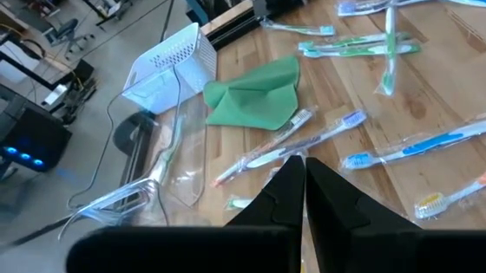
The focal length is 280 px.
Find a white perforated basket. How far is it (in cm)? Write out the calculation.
Pixel: (195, 67)
Edges: (129, 99), (212, 47)
Apparent size = sqrt((212 - 129)**2 + (99 - 47)**2) = 98 px
True size ~ 20.9 cm
Depth = focal length * true size / apparent size = 280 * 20.9 / 98 = 59.7 cm
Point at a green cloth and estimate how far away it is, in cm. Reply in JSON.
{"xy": [252, 100], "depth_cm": 46.9}
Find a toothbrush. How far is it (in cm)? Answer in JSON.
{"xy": [361, 160], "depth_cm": 32.0}
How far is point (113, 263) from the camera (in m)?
0.035
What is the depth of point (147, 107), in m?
0.609
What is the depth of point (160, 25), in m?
3.832
